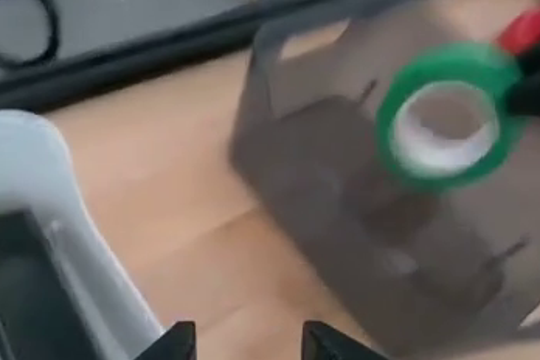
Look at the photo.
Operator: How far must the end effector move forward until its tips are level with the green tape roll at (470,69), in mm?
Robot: about 124 millimetres
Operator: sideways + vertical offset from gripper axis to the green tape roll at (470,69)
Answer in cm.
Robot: right 10.1 centimetres and up 5.5 centimetres
